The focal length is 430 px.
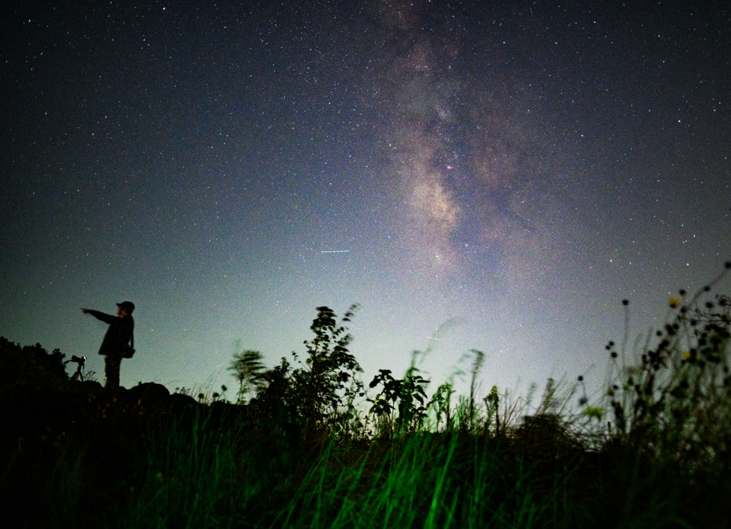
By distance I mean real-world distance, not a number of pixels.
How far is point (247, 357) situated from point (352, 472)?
60.3 inches

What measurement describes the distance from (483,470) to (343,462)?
5.26 feet

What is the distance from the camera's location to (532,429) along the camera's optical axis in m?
3.70

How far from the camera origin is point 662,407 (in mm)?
2549

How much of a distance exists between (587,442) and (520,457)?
0.53m

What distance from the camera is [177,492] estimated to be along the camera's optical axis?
3.39 meters

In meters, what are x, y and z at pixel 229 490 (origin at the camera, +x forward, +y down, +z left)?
(3.36, 1.76, 1.06)

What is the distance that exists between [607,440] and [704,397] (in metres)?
1.16

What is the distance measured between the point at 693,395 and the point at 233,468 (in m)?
3.51

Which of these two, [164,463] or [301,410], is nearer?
[164,463]

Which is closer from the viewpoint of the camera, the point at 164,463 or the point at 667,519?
the point at 667,519

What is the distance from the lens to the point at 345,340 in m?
7.51

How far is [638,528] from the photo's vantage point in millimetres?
1944

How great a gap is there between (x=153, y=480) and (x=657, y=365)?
3.88 meters

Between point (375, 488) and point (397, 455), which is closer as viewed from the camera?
point (375, 488)

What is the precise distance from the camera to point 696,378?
7.32ft

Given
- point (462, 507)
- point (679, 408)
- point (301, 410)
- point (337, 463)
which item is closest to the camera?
point (679, 408)

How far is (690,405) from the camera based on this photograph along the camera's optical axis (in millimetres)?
2207

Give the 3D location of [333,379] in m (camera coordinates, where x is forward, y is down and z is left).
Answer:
(7.30, 1.95, 0.54)

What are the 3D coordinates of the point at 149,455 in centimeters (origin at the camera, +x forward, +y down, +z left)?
(365, 162, 183)

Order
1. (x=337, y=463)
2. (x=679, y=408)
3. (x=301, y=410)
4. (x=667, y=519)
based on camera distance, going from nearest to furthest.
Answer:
1. (x=667, y=519)
2. (x=679, y=408)
3. (x=337, y=463)
4. (x=301, y=410)

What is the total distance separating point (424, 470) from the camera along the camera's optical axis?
353 centimetres

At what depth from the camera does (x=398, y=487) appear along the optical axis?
9.40ft
